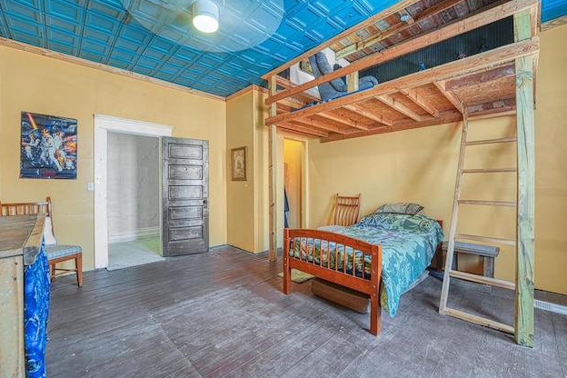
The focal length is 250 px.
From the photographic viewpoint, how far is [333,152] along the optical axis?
5.15 metres

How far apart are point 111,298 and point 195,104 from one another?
11.5 feet

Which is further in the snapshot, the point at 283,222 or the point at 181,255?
the point at 283,222

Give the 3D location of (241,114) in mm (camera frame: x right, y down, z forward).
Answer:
(-815, -1435, 4819)

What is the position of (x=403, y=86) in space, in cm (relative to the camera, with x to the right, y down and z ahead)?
(122, -104, 251)

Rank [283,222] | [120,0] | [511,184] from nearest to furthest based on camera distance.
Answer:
[120,0], [511,184], [283,222]

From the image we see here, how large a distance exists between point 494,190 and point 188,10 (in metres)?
4.20

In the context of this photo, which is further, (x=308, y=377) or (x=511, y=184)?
(x=511, y=184)

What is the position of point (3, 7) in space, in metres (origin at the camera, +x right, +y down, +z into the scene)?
(-2.87, -1.86, 2.57)

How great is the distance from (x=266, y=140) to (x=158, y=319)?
3233 millimetres

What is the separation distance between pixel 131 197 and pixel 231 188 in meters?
2.67

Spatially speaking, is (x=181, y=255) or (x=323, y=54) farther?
(x=181, y=255)

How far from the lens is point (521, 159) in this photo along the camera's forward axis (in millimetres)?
1991

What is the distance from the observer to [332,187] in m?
5.16

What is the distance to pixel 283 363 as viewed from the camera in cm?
178

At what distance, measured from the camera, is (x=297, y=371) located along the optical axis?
66.8 inches

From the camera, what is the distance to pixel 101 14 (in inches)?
106

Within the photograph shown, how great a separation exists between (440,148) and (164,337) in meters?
4.11

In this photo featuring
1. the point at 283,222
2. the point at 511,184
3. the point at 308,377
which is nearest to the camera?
the point at 308,377

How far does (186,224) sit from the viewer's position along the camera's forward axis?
14.9 feet

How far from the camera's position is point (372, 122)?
170 inches

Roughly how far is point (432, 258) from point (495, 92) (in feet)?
6.85

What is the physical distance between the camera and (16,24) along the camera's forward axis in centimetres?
283
